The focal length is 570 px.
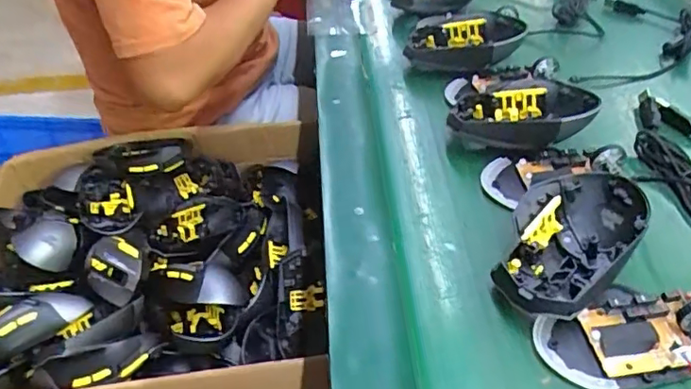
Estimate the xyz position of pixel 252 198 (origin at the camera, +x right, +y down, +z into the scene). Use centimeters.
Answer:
(-12.8, 0.6, 79.0)

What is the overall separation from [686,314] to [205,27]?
0.482 m

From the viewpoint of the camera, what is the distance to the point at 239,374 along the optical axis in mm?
501

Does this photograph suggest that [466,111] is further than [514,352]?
Yes

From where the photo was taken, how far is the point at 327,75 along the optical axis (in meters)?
0.588

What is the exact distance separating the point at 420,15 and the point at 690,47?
273 mm

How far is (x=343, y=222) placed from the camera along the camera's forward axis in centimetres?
43.2

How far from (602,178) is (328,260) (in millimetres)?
200

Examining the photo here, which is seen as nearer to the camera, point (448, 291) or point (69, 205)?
point (448, 291)

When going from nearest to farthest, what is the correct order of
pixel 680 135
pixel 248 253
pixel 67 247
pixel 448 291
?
pixel 448 291
pixel 680 135
pixel 67 247
pixel 248 253

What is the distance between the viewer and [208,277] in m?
0.575

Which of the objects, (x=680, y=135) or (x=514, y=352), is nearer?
(x=514, y=352)

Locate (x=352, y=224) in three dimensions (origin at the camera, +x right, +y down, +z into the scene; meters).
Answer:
(0.005, 0.022, 0.431)

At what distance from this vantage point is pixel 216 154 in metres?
0.784

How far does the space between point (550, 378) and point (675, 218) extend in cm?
18.3

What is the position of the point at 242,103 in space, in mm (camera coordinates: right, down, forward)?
(-148, -131, 820)

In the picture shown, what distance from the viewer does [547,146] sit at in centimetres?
45.8

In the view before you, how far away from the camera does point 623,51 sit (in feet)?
2.030

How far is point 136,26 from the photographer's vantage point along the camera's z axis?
550 millimetres

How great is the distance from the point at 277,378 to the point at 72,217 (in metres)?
0.326

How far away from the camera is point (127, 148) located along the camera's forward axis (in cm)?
71.8

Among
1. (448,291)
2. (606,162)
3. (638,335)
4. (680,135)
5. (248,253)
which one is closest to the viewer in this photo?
(638,335)

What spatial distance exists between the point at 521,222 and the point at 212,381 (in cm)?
30.0
